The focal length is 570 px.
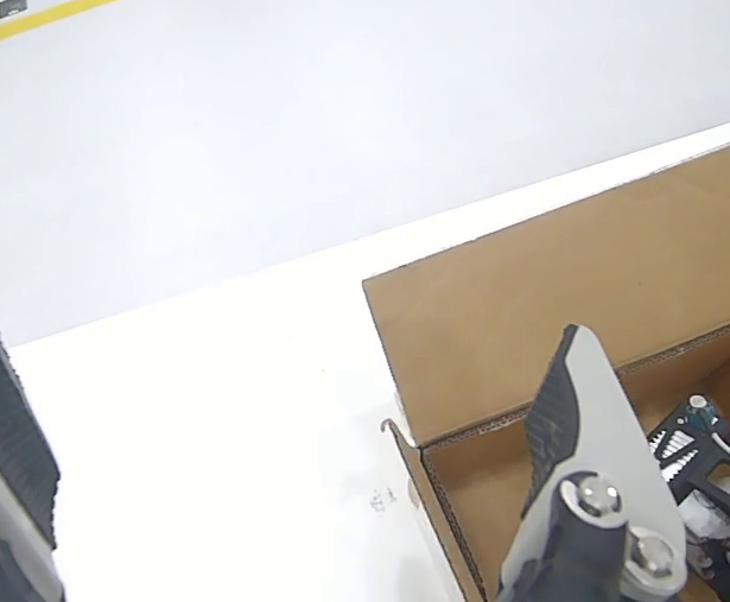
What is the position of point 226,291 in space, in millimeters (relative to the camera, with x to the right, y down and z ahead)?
(-159, -11, 640)

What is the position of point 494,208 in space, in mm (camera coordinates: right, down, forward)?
(147, -107, 683)

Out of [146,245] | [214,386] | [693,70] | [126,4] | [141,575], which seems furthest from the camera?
[126,4]

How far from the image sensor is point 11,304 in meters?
1.368

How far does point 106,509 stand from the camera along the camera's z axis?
527 mm

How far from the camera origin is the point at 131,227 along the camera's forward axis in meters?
1.479

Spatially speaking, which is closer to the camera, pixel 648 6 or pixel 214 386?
pixel 214 386

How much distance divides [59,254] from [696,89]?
1.811 meters

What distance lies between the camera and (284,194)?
60.05 inches

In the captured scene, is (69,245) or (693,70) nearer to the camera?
(69,245)

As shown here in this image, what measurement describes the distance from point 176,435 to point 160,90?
1491mm

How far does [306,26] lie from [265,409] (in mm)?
1629

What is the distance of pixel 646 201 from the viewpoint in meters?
0.404

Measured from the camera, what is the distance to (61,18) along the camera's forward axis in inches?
76.37

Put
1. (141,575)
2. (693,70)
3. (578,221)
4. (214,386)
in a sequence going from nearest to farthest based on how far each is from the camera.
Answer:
(578,221) → (141,575) → (214,386) → (693,70)

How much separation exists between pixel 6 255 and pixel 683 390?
5.161 feet

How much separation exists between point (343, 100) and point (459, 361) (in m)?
1.439

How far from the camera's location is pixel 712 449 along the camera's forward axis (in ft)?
1.249

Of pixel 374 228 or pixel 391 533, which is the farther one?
pixel 374 228

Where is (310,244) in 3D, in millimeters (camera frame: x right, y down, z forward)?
(-139, -145, 1447)

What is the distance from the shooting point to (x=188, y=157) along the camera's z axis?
1.593 meters

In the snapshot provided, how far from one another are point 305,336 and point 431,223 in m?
0.201

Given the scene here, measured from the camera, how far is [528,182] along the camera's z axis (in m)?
1.530
